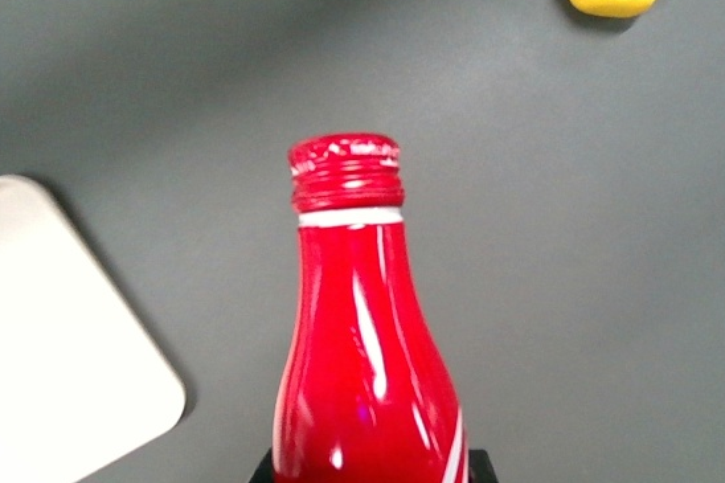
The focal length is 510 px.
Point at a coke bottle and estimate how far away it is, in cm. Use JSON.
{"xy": [369, 463], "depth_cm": 11.2}
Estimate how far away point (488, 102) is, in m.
0.442
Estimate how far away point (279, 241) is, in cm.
48.5
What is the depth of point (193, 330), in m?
0.491
